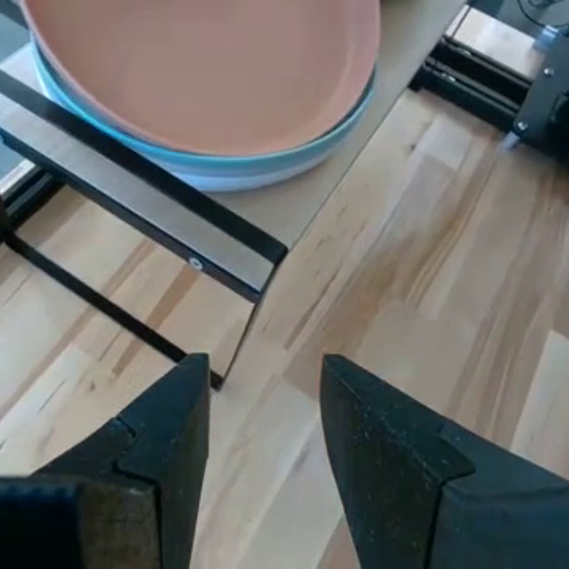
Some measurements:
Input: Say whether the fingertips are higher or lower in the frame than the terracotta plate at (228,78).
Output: Lower.
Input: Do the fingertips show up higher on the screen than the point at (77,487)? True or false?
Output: True.
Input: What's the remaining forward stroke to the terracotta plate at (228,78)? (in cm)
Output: 18.6
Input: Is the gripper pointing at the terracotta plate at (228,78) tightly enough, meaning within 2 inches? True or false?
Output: False.
